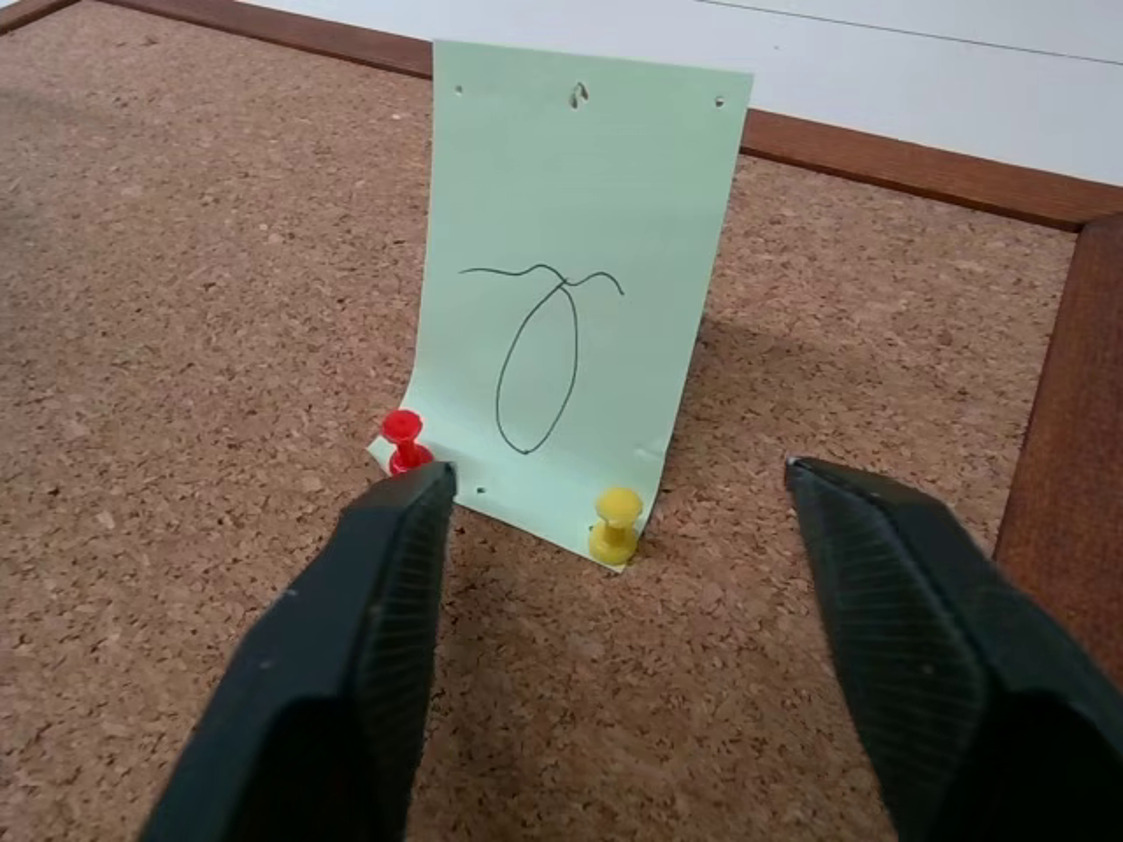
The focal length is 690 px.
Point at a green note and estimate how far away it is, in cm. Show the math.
Location: (583, 171)
Endpoints: (540, 535), (593, 58)
Apparent size = √((593 − 540)² + (535 − 58)²) = 480 px
Actual size ≈ 7.8 cm
Depth = focal length × actual size ÷ apparent size = 690 × 7.8 ÷ 480 = 11.2 cm
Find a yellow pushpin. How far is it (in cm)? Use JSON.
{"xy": [615, 539], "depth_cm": 10.6}
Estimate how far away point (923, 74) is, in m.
0.22
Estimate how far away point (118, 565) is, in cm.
11.4
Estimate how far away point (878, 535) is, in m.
0.08
